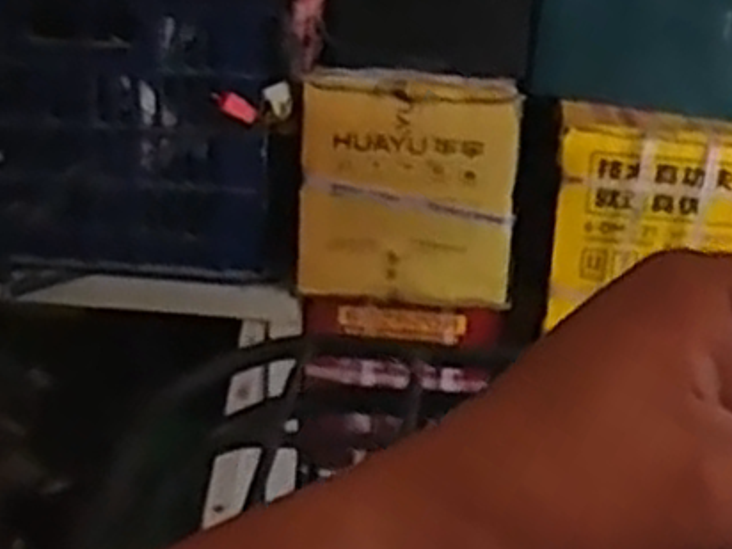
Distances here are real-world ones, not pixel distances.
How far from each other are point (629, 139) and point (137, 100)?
0.44m

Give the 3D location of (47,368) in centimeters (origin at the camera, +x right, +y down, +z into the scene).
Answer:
(-34.9, 10.1, 137.5)

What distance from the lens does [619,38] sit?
123.9cm

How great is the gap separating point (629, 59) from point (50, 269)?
0.61 m

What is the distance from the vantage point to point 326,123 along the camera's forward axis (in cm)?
107.4

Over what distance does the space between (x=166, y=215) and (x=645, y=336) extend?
0.91 m

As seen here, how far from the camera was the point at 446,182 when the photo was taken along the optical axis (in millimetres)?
1076

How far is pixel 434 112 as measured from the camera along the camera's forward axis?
106.6 cm

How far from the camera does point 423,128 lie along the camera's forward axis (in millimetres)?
1063

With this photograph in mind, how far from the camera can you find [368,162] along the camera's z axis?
1.08 meters

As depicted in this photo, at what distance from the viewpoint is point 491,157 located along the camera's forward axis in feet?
3.52

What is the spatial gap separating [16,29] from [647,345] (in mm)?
911

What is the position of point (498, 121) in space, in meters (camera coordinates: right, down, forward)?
(0.116, -0.134, 1.064)

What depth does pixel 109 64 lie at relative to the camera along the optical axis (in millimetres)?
1088

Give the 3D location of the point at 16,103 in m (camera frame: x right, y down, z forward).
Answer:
(-0.311, -0.154, 1.105)

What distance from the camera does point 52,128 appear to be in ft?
3.66
